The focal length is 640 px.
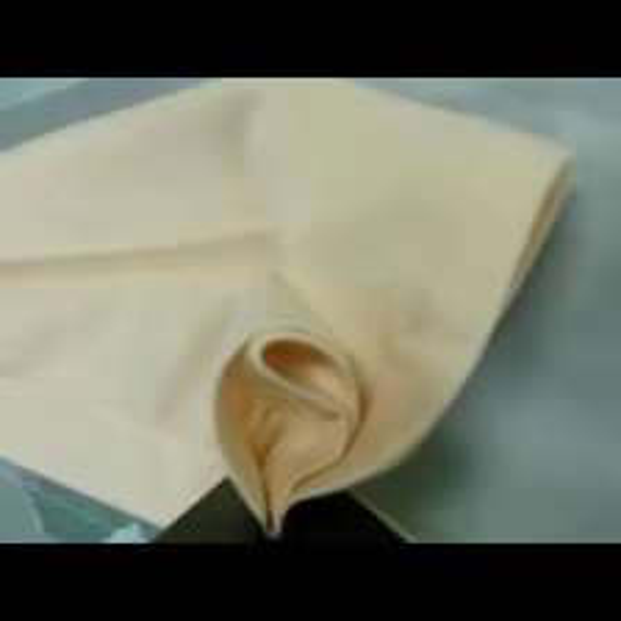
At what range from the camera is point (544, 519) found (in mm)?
160
